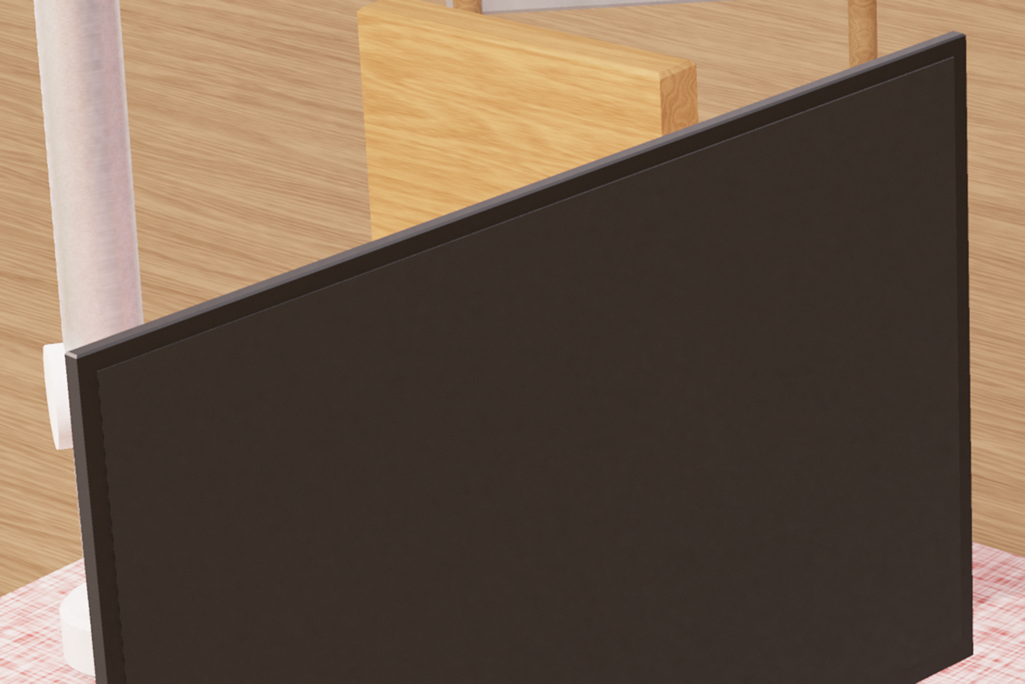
**Tell me the distance from the viewpoint to the spot at pixel x=964, y=633. Report lengths in metres. No need to be exact.**
2.1 metres

**I'm checking: the spot at pixel x=568, y=156 further than 5 metres from the camera?**
No

**What's the 3D distance the spot at pixel x=568, y=156 to the spot at pixel x=693, y=249 in metres? No need to be exact.**
1.6 metres

**If I'm looking through this camera, how far away is the spot at pixel x=495, y=531 in metres? No need to be exact.**
1.9 metres

**What's the front-to-back distance from the spot at pixel x=633, y=436 to the spot at pixel x=1022, y=165, relative to the camera in metres? No need to be exact.**
3.7 metres

